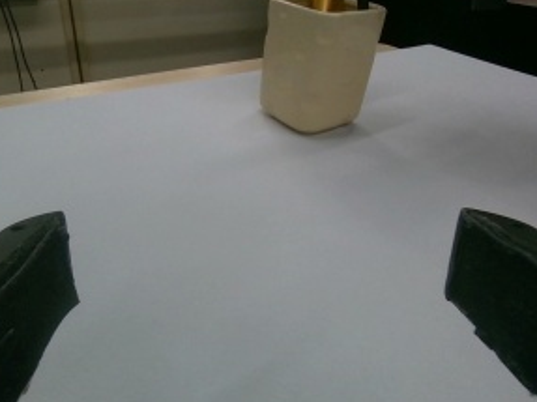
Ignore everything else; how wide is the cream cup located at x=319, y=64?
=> 97 millimeters.
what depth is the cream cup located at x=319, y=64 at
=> 336 millimeters.
